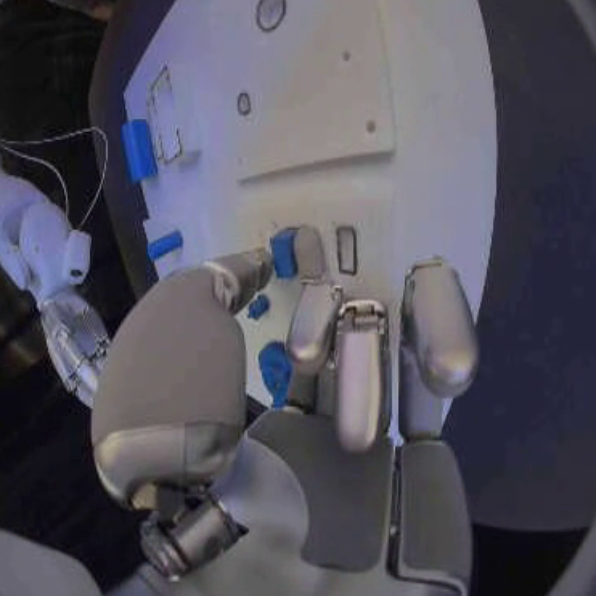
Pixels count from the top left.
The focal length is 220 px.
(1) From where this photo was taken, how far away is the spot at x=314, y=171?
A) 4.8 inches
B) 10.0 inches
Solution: A)
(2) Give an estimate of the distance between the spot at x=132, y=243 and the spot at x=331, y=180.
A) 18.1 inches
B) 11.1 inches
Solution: A)
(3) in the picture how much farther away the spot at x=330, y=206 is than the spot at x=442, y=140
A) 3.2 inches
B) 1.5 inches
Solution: B)
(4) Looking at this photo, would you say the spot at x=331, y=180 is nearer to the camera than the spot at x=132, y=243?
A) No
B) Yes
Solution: B)
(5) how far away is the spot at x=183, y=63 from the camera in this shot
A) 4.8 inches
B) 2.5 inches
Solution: A)
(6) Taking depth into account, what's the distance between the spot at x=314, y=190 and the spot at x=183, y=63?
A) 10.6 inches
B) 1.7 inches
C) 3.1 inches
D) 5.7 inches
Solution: D)
